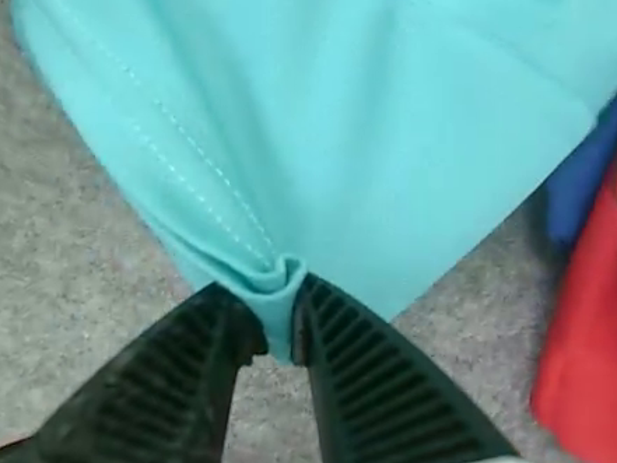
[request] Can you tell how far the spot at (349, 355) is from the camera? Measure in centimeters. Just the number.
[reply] 10.6
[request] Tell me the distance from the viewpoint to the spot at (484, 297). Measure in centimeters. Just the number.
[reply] 21.5
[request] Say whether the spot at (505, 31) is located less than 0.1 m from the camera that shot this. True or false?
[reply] false
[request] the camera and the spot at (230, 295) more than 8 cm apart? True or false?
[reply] true
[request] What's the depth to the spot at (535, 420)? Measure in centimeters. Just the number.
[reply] 23.5
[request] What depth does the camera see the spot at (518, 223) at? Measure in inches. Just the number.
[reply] 8.1
